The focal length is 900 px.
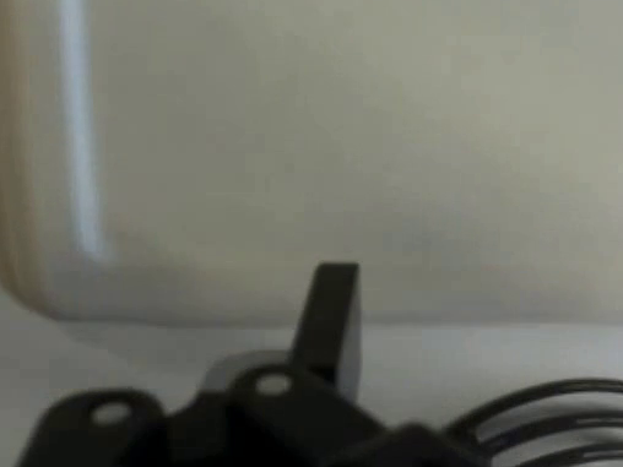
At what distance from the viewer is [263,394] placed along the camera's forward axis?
11.5 cm

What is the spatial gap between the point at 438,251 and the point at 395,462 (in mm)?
140

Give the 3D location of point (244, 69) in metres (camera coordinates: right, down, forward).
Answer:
(-0.015, -0.038, 0.210)

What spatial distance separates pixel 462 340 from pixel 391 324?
7.9 cm

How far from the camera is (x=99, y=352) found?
12.81 inches

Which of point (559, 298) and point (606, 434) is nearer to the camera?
point (559, 298)

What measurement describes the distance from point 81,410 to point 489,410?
0.236 meters

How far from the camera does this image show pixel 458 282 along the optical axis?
23.3 centimetres

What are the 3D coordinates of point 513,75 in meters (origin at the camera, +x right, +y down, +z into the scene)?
(0.048, -0.038, 0.210)

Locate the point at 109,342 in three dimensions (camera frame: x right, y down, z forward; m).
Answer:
(-0.068, 0.038, 0.324)

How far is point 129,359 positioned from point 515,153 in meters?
0.169

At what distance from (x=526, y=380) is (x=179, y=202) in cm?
16.2

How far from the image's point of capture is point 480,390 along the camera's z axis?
0.326 m

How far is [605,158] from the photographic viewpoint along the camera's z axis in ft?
0.715

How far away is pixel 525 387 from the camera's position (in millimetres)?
326

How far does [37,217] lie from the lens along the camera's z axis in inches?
8.90

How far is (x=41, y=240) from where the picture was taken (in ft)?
0.751

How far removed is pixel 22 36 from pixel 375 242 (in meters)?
0.094

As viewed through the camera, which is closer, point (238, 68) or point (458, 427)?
point (238, 68)

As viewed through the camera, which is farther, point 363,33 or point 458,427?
point 458,427

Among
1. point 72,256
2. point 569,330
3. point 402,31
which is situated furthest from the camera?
point 569,330

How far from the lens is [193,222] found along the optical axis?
227 millimetres

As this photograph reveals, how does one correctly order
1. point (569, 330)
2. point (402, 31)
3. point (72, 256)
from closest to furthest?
1. point (402, 31)
2. point (72, 256)
3. point (569, 330)
